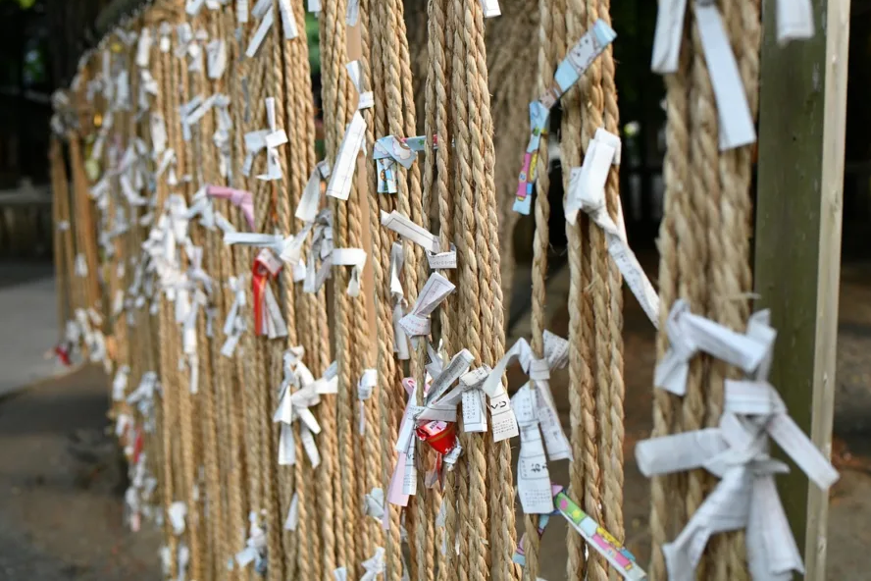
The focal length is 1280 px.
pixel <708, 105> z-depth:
3.6ft
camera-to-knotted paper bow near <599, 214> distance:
3.9ft
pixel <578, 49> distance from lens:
3.9ft
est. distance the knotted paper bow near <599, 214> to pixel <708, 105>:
0.5ft
